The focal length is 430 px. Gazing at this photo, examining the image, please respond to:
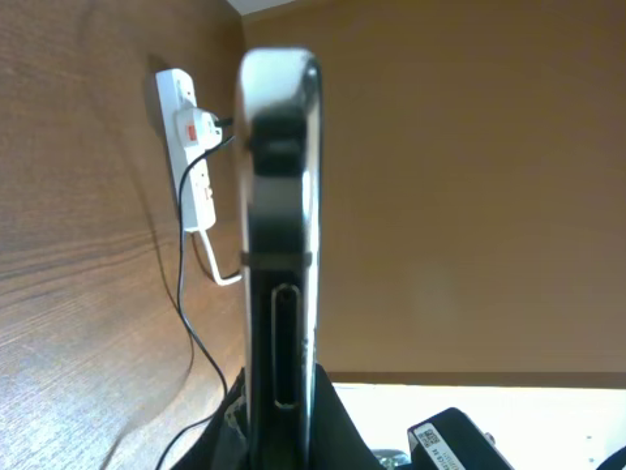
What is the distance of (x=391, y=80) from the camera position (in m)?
0.82

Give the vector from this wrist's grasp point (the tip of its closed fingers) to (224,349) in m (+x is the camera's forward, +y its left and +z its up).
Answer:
(0.527, 0.125, -0.135)

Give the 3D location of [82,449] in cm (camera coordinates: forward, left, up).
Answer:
(33.5, 18.9, -17.6)

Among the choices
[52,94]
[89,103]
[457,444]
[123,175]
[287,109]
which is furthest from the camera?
[123,175]

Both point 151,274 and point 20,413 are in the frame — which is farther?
point 151,274

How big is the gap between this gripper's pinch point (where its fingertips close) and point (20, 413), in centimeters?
29.0

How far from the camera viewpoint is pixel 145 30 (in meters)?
0.51

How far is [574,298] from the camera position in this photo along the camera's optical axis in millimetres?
799

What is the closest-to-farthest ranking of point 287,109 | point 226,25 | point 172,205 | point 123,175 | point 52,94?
point 287,109
point 52,94
point 123,175
point 172,205
point 226,25

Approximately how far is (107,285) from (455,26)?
744 mm

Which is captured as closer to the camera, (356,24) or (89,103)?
(89,103)

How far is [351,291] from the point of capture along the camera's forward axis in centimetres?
88.8

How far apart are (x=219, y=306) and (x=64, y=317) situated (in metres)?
0.29

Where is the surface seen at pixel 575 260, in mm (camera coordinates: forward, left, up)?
(791, -477, -46)

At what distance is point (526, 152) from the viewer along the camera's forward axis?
2.574 ft

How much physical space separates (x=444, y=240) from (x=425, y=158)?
0.531 ft

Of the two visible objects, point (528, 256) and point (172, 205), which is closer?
point (172, 205)

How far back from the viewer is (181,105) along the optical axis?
0.53 meters

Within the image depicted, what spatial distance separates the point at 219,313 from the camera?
61.6 centimetres

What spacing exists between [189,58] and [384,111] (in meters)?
0.38

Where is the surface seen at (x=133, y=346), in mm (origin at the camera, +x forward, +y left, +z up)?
(416, 181, -112)

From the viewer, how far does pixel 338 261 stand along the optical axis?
2.911 feet

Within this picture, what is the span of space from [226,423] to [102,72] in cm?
45.3

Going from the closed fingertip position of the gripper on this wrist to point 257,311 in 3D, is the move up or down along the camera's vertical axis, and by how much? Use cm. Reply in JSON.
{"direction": "up", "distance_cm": 2.3}

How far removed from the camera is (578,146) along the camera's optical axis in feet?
2.52

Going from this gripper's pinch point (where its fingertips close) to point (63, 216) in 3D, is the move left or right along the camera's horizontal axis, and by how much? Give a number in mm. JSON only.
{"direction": "left", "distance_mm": 206}

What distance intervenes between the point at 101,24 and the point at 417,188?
1.965ft
